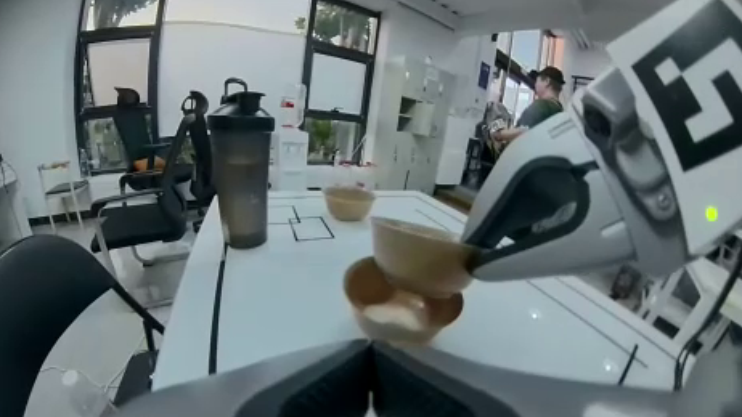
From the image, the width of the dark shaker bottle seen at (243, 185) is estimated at 7.5 cm.
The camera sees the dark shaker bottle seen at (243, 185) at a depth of 30.1 cm.
